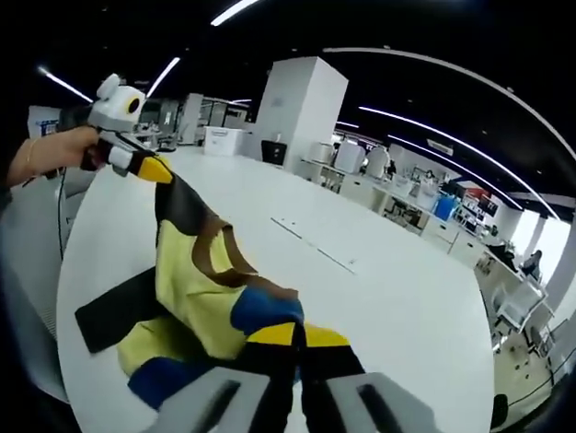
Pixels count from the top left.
Euclidean distance point 311,233 to the garment at 191,282: 408mm.
nearer to lens (point 311,233 / the garment at 191,282): The garment at 191,282.
point 397,366 observed depth: 186mm.
point 329,327 observed depth: 249mm.
point 378,189 depth value: 2285mm.
